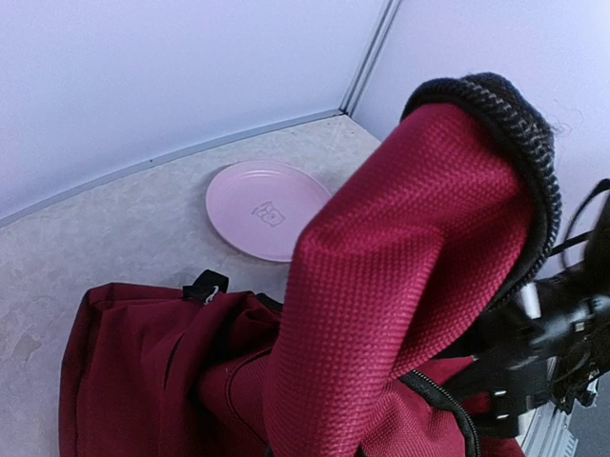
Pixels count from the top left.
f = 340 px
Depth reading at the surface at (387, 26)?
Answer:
68.1 centimetres.
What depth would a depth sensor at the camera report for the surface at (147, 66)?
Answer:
40.2 centimetres.
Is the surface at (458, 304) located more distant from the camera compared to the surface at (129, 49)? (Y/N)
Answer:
N.
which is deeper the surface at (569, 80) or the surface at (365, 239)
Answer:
The surface at (569, 80).
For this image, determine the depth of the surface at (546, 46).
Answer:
46.6 centimetres.
